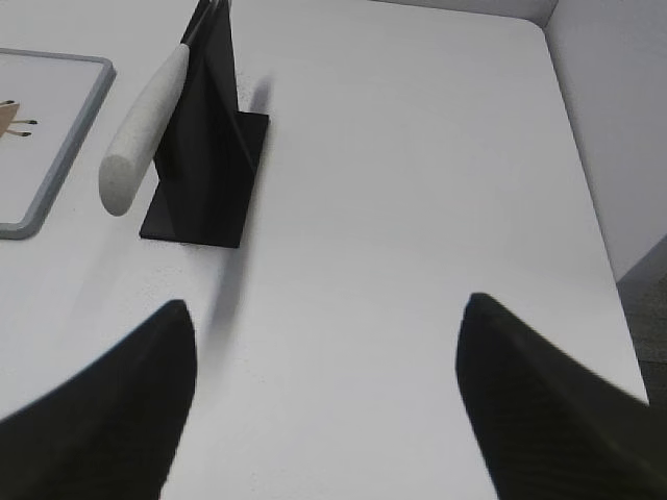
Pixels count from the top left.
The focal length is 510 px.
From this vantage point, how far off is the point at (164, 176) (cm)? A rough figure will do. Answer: 35cm
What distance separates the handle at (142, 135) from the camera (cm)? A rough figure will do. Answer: 27cm
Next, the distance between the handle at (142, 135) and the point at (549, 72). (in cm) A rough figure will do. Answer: 48cm
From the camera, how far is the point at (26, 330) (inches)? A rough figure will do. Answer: 14in
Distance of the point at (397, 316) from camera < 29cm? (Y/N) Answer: N
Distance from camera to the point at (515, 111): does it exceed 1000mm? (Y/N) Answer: N
